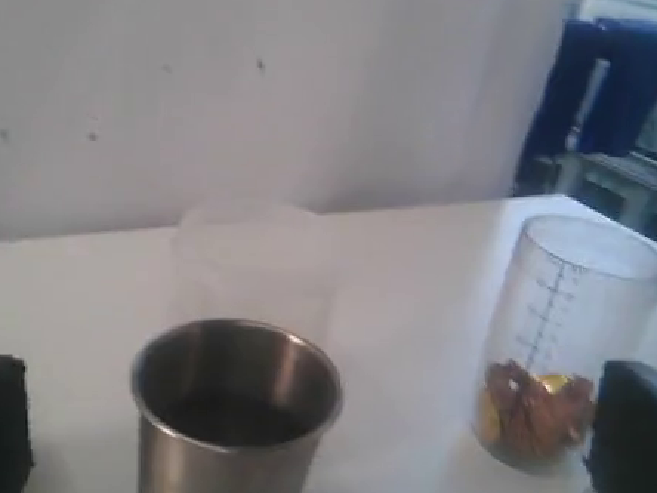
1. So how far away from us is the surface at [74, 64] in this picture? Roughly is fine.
598 mm.
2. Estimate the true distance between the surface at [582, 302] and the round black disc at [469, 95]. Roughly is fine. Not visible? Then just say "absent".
absent
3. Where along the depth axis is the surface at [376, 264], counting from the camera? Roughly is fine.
708 mm.
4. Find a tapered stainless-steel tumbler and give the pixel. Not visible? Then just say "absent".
[236, 459]
